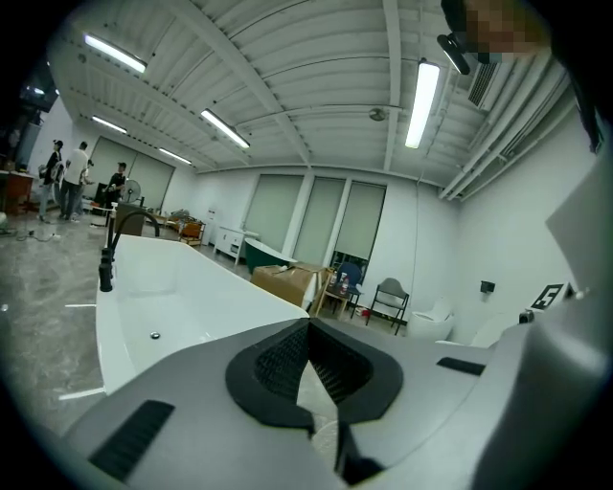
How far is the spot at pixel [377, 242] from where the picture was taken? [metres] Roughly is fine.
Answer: About 2.6 metres from the camera.
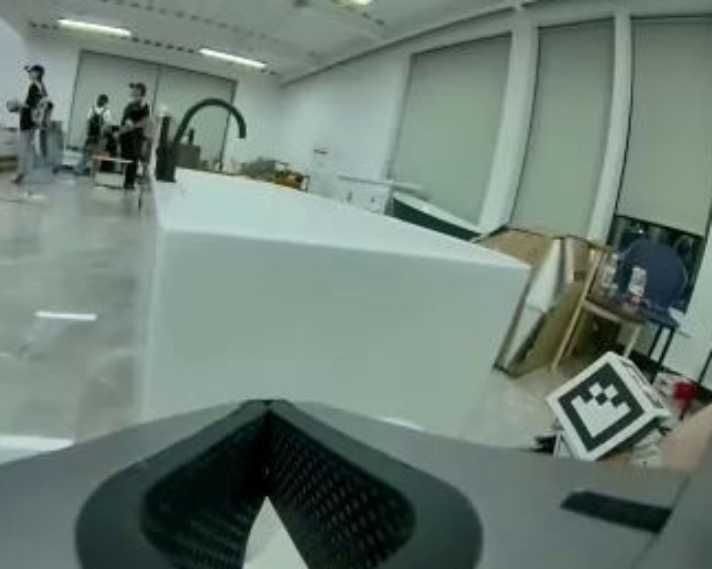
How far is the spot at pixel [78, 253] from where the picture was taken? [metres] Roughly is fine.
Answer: About 1.4 metres from the camera.
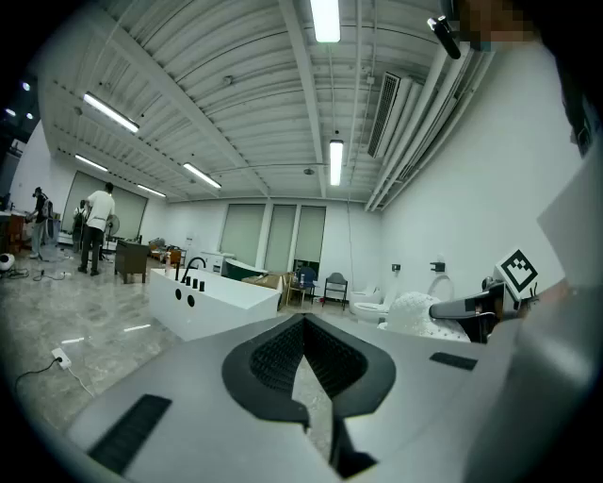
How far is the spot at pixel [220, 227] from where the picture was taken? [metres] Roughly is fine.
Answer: About 4.5 metres from the camera.
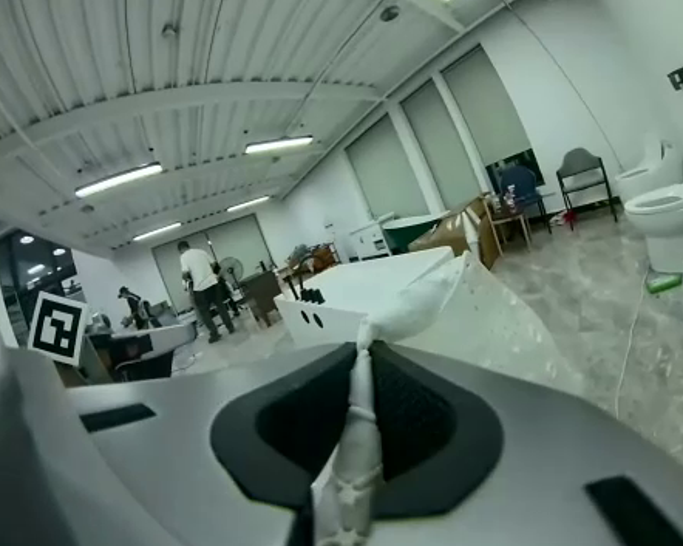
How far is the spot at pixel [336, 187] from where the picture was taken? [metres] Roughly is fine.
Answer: About 5.4 metres from the camera.
